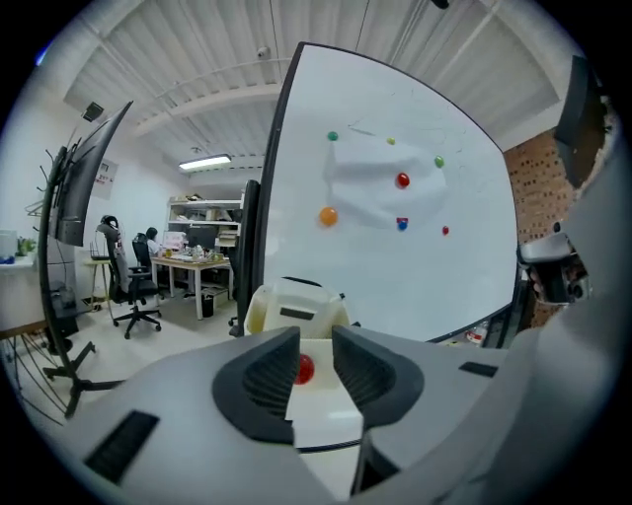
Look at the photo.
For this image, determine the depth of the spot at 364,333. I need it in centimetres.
approx. 9.0 cm
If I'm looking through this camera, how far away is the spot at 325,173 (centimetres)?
approx. 26.3 cm
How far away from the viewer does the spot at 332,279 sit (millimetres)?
approx. 267 mm
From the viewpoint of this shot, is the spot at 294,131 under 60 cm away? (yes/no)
yes
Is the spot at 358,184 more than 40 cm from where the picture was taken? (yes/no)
no
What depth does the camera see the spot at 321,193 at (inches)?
approx. 10.3 in
